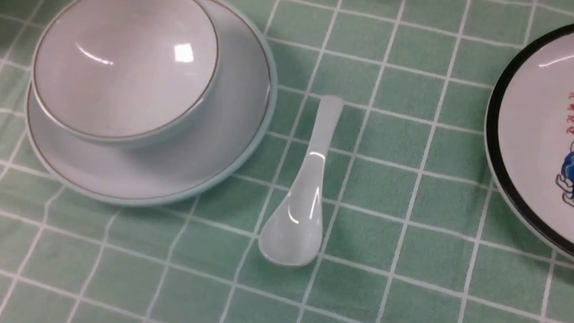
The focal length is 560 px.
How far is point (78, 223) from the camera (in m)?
0.395
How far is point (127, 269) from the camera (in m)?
0.381
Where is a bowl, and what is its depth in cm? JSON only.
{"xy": [127, 51], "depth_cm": 37.4}
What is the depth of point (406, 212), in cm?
38.5
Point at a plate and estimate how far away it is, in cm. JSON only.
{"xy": [152, 176], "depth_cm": 39.4}
